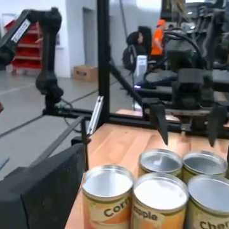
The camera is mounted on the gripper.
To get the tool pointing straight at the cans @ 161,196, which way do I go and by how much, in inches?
Right: 0.6 inches / down: 4.8 inches.
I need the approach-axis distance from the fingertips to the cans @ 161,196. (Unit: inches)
Approx. 3.9 inches.
